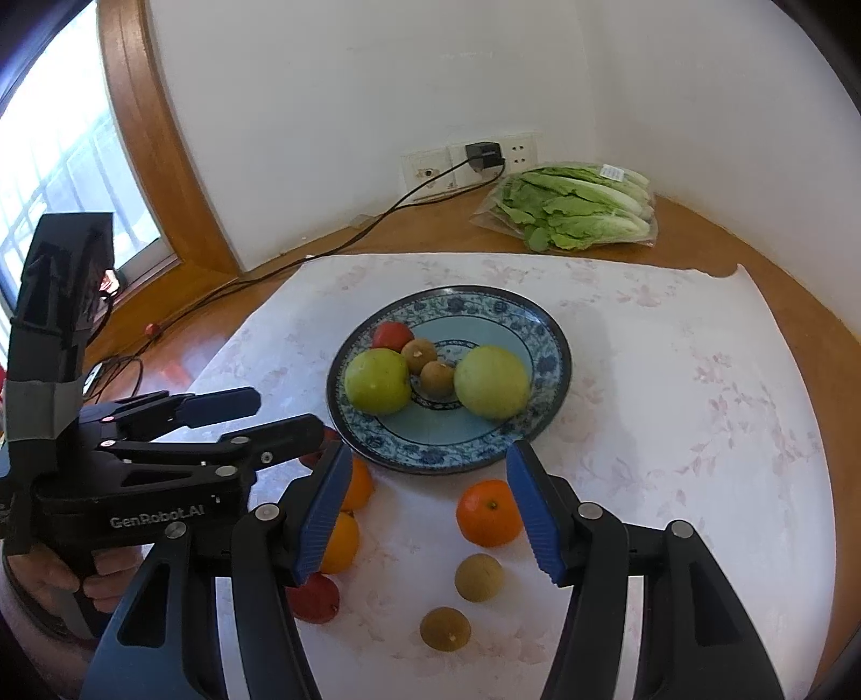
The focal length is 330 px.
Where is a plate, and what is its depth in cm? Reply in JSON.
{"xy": [432, 431], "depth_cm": 21.1}
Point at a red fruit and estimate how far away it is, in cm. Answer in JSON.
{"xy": [393, 335], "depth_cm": 24.5}
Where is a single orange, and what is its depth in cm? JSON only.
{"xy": [488, 513], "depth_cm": 14.4}
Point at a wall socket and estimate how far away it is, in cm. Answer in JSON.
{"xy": [519, 154], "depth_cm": 53.8}
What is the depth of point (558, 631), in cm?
11.4
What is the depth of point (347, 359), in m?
0.259
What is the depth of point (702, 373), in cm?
19.0
